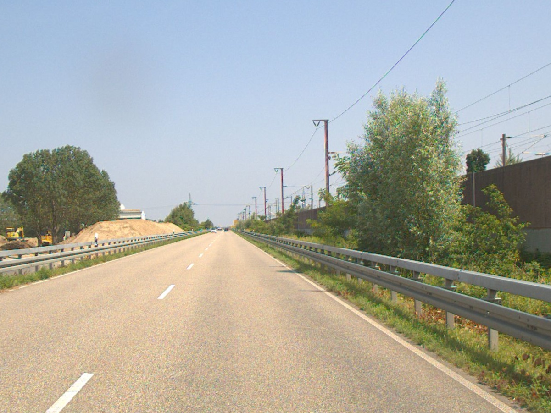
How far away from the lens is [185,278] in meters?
21.4

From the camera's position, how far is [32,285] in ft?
62.7

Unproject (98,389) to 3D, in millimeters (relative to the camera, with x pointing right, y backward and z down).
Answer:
(-1673, -6925, 1652)

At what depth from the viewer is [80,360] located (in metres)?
8.27

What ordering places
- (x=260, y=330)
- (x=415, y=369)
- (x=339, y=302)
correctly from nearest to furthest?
(x=415, y=369)
(x=260, y=330)
(x=339, y=302)

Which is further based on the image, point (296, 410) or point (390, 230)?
point (390, 230)

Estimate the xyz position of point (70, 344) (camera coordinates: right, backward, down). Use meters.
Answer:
(-2.64, -9.40, 1.70)

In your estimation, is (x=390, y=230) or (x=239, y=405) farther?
(x=390, y=230)

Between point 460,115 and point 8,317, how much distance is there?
16.0 metres

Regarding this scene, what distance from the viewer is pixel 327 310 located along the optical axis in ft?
44.9

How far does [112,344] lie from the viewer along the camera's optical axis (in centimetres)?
955

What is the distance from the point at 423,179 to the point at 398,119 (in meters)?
2.69

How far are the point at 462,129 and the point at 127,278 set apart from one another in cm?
1152

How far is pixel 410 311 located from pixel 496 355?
440cm

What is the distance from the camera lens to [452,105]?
24.0m

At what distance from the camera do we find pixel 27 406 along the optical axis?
6181 mm

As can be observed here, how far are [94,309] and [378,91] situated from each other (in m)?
15.2

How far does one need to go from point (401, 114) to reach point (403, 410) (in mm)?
19738

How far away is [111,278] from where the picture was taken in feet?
69.7

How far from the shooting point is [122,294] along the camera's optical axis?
16.4 m

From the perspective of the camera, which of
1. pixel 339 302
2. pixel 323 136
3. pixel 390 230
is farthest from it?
pixel 323 136

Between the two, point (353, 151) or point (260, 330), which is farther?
point (353, 151)

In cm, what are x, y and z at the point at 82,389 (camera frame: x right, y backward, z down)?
(-182, -688, 165)
